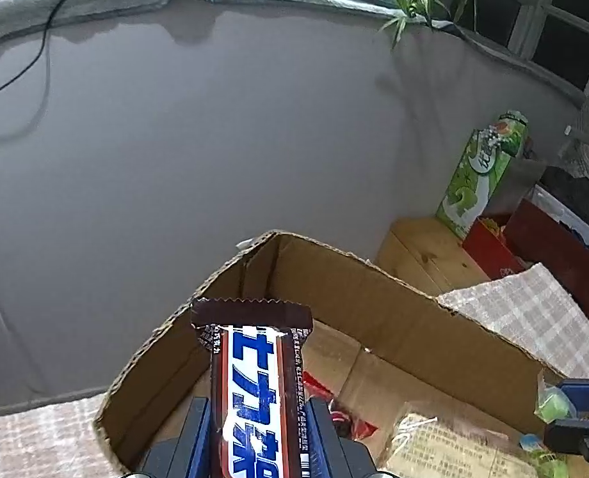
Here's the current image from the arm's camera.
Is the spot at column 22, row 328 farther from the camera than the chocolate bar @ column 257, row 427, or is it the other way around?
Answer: The spot at column 22, row 328.
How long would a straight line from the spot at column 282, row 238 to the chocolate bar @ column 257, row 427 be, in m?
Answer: 0.153 m.
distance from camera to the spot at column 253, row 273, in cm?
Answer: 23.5 cm.
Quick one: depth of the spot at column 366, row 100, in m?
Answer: 0.631 m.
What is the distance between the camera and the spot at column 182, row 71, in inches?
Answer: 18.6 in.
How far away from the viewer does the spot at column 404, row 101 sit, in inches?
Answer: 26.3 in.
